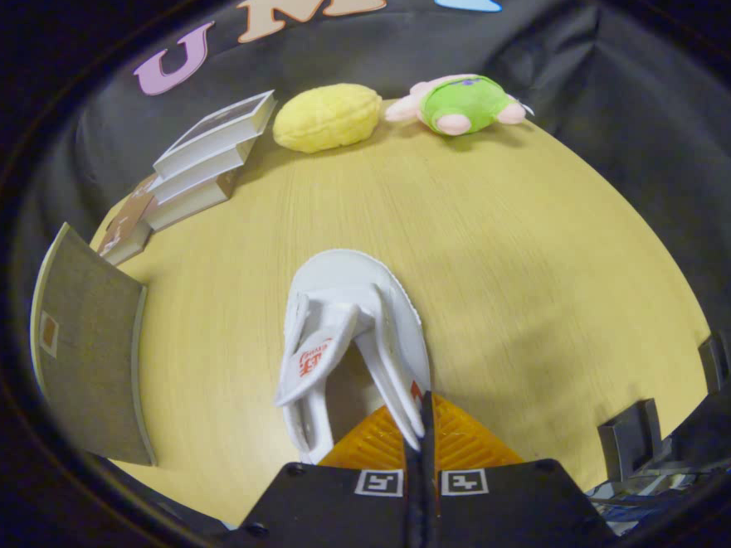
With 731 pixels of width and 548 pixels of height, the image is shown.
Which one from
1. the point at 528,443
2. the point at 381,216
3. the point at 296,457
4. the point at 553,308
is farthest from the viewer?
the point at 381,216

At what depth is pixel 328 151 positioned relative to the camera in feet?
1.260

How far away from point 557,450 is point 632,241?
0.966 feet

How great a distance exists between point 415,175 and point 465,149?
0.109m

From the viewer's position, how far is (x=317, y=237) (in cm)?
28.4

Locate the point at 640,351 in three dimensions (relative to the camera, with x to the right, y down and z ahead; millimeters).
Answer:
(252, 80, 144)

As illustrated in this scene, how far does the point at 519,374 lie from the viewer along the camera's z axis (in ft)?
0.555

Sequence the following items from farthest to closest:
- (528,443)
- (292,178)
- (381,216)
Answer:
1. (292,178)
2. (381,216)
3. (528,443)

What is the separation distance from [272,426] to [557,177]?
0.472m

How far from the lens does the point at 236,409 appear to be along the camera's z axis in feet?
0.646

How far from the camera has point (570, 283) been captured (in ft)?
0.661

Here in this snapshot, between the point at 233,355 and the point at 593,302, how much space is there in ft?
1.129

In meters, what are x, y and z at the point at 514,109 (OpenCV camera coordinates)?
(0.191, -0.280, 0.276)

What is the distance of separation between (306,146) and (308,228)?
176 millimetres

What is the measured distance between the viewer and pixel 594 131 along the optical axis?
1.415 ft

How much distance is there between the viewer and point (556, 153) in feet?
1.068

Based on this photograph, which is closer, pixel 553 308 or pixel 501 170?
pixel 553 308

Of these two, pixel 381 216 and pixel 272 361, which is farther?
pixel 381 216

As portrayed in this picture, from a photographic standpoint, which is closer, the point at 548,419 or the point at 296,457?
the point at 548,419

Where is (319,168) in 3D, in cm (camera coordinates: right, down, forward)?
(-7.2, -17.0, 35.8)

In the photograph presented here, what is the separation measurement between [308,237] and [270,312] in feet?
0.321

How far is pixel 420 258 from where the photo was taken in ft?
0.811

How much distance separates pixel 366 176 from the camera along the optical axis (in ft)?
1.086
